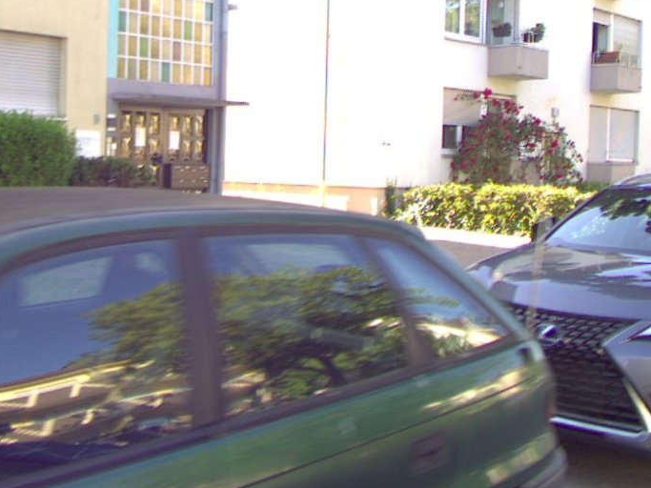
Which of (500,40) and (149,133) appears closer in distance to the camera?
(149,133)

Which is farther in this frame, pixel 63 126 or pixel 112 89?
pixel 112 89

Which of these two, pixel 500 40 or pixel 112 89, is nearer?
pixel 112 89

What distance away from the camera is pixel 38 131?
41.2ft

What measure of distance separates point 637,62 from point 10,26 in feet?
70.5

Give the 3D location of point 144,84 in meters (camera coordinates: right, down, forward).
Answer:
(-3.05, -2.59, 15.62)

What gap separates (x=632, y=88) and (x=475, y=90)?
8933mm

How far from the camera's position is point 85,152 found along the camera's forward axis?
14.7 meters

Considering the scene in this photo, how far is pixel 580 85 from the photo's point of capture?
29.0m

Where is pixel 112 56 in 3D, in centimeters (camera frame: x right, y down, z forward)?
(-348, -294, 1503)

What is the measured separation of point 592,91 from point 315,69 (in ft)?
34.2

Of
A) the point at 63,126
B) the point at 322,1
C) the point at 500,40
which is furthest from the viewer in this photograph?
the point at 500,40

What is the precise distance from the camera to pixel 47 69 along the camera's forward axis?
14.3m

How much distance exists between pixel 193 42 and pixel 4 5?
3912 millimetres

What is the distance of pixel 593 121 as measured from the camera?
97.7 feet

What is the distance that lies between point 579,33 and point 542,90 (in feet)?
8.64

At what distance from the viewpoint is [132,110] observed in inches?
613

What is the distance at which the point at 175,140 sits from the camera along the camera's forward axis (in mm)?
16374

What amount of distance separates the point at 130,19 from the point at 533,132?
12160 mm

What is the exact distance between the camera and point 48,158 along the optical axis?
12808 millimetres

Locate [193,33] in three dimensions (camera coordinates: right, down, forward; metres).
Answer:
(-2.32, -3.56, 16.40)

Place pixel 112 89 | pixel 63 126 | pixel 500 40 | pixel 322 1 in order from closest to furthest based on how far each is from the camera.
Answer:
pixel 63 126 → pixel 112 89 → pixel 322 1 → pixel 500 40

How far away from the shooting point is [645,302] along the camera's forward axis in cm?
496
